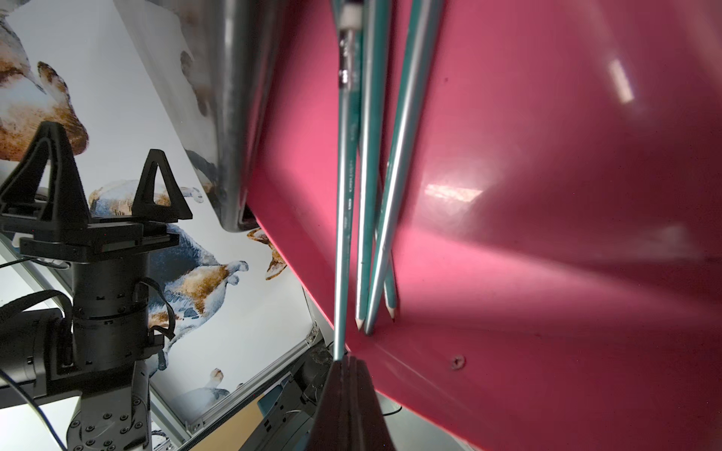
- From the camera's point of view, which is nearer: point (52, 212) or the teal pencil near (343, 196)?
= teal pencil near (343, 196)
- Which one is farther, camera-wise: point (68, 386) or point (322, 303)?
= point (68, 386)
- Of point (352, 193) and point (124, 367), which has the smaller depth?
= point (352, 193)
